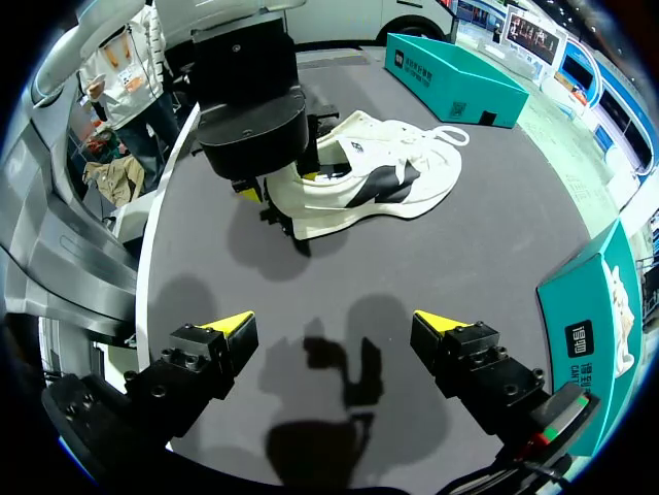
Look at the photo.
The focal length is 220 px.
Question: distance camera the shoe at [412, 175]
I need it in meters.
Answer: 0.252m

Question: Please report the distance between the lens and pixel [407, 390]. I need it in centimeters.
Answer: 19.4cm

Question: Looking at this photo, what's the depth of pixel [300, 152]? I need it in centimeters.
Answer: 11.8cm

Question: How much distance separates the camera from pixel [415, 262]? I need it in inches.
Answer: 10.4in

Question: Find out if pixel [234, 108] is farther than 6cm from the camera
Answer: Yes

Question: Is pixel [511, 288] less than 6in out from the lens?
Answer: No

